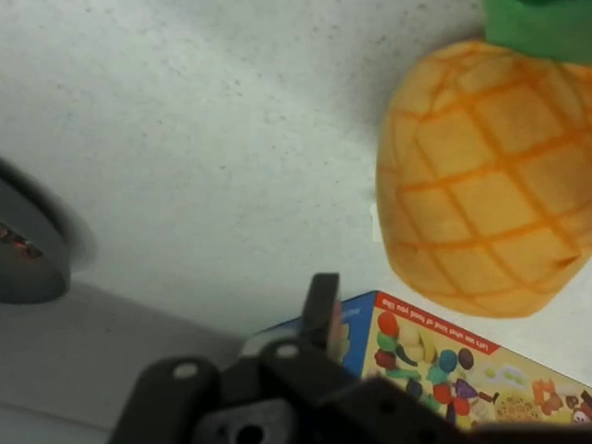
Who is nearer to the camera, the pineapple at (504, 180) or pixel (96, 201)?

pineapple at (504, 180)

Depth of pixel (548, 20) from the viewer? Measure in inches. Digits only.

5.6

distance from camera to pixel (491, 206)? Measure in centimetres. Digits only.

16.0

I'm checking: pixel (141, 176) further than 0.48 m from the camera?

no

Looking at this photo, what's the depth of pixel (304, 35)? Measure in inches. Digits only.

8.2

